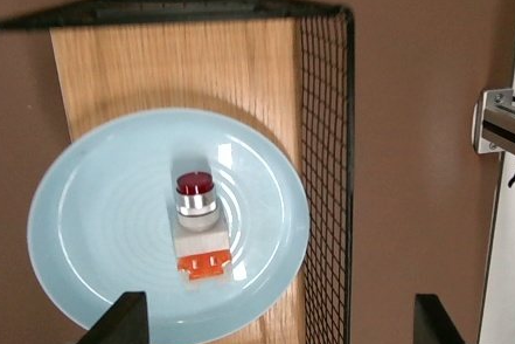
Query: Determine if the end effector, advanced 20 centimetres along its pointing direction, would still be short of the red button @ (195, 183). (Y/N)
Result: N
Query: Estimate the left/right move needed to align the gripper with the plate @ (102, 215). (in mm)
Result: left: 132 millimetres
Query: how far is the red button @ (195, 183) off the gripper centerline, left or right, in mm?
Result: left: 67 millimetres
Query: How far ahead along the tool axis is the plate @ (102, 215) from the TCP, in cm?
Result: approximately 14.4 centimetres
